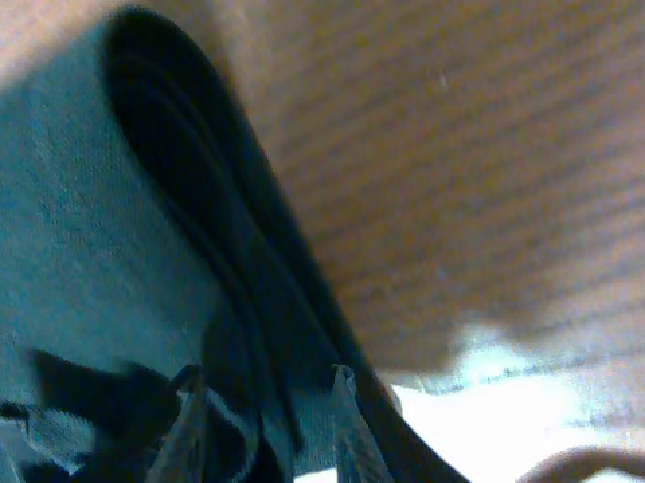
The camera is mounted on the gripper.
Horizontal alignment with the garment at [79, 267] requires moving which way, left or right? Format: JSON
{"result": "left"}
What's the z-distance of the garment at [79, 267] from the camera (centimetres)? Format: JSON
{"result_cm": 9.6}
